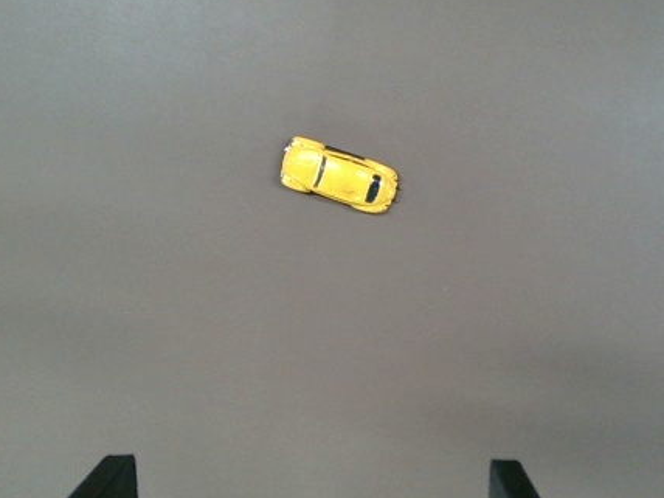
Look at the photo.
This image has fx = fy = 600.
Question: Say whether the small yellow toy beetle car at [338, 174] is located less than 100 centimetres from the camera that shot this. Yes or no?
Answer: yes

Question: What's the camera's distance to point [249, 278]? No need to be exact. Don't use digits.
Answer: fifty-nine centimetres

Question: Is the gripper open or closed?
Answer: The gripper is open, with its two fingers far apart.

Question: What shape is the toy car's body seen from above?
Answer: Elongated with rounded ends

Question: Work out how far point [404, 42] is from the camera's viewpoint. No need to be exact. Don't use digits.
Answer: fifty-four centimetres

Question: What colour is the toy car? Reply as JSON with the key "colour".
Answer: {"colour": "yellow"}

